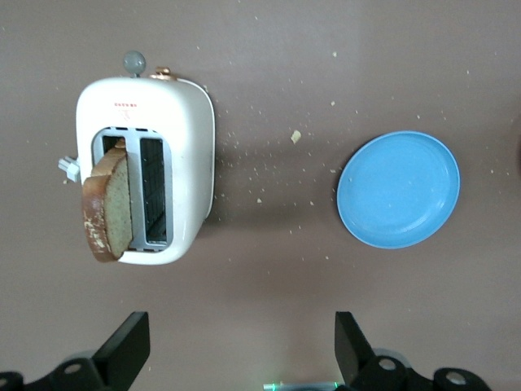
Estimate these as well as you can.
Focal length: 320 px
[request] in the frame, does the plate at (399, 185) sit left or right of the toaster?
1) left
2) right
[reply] 2)
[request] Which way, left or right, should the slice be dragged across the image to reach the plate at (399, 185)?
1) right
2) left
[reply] 1)
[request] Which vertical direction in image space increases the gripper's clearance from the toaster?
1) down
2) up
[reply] 1)
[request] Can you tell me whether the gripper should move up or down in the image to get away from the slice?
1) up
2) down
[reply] 2)
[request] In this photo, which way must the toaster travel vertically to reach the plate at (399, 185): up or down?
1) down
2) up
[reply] 1)
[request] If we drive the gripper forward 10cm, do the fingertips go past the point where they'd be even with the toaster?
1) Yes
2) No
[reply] 2)
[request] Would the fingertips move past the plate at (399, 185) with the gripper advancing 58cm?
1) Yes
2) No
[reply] 1)
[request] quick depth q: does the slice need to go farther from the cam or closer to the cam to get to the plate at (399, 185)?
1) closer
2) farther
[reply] 2)
